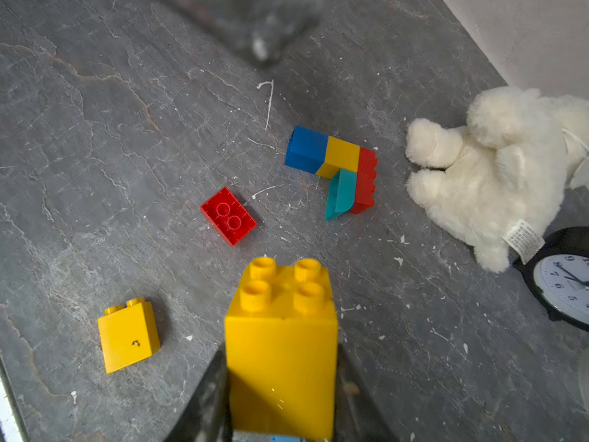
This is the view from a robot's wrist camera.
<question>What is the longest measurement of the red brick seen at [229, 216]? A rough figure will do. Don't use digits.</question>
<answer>Five centimetres.</answer>
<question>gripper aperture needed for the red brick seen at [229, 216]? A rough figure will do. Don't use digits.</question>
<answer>Three centimetres.</answer>
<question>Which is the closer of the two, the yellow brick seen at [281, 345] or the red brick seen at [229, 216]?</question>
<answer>The yellow brick.</answer>
